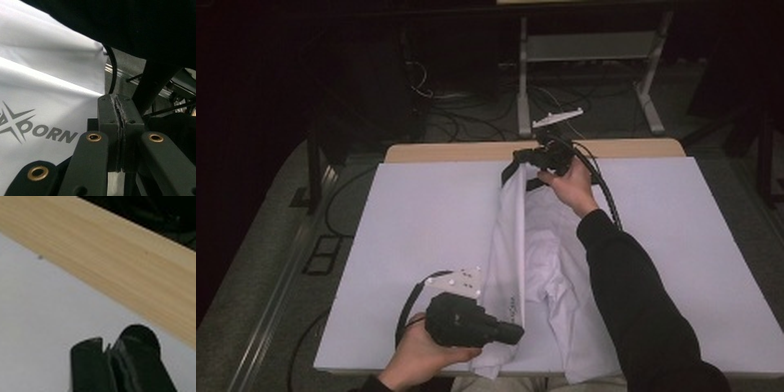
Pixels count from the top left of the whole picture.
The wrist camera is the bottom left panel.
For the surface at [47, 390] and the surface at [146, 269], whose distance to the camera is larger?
the surface at [146, 269]
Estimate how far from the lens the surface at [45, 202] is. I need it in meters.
0.403m
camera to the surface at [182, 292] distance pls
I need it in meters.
0.309m
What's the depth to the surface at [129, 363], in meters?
0.093m
